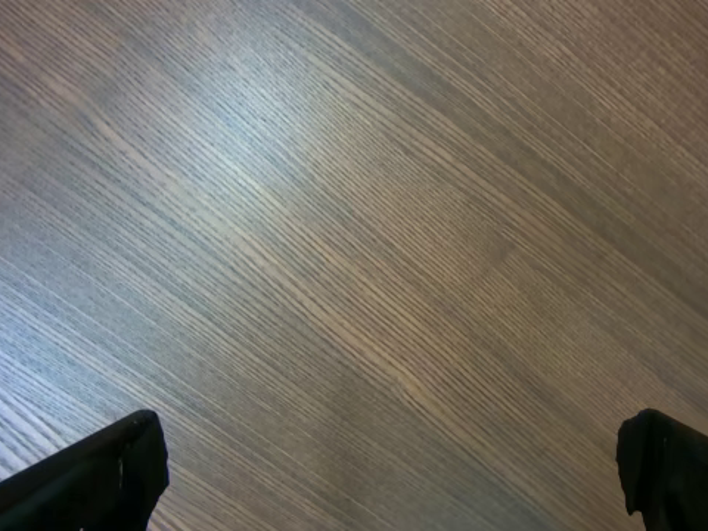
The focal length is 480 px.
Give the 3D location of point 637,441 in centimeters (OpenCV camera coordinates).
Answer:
(5.5, 3.5, 8.8)

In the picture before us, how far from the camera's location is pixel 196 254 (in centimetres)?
24.7

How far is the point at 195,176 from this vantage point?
246 mm

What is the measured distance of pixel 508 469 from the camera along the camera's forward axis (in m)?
0.249

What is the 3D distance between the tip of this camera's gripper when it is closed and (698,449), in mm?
52

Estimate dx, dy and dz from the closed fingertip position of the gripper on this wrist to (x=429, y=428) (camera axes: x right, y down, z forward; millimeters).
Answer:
(31, 52, 154)

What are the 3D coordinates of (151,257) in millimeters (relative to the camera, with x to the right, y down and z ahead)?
(-99, -4, 247)

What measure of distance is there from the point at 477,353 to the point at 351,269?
0.079m

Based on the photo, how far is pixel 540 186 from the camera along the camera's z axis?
9.66 inches

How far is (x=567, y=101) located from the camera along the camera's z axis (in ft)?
0.802

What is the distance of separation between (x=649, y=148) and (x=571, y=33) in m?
0.075

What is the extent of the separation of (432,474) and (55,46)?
28.5 centimetres

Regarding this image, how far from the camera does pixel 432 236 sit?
246mm

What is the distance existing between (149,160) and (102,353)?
0.322 feet

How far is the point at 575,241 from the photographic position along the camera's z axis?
24.6 cm

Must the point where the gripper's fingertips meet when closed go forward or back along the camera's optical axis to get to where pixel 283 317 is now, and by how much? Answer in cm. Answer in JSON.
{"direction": "forward", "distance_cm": 15.3}

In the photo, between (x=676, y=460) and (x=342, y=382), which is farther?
(x=342, y=382)

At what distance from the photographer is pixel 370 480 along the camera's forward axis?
25.0cm

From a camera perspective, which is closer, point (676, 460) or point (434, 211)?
point (676, 460)

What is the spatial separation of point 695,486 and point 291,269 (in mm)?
199

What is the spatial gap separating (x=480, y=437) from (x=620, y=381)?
8.3cm

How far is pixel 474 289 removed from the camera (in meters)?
0.247

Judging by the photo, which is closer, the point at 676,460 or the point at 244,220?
the point at 676,460

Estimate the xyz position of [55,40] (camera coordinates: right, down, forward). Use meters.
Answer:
(-0.143, -0.109, 0.245)

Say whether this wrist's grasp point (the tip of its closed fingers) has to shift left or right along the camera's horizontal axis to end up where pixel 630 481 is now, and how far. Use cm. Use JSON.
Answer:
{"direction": "right", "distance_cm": 4.8}
